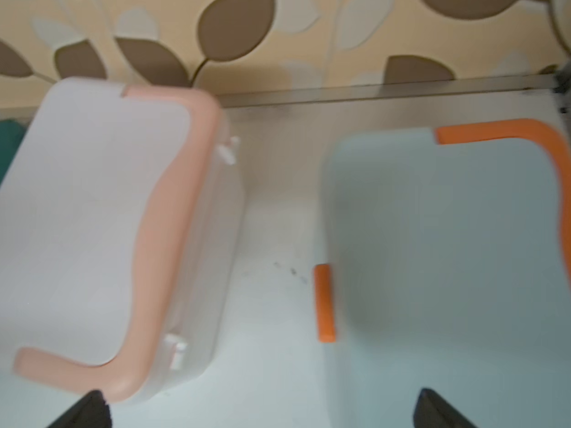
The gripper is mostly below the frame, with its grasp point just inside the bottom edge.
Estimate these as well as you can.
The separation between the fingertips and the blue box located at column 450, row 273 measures 142 millimeters.
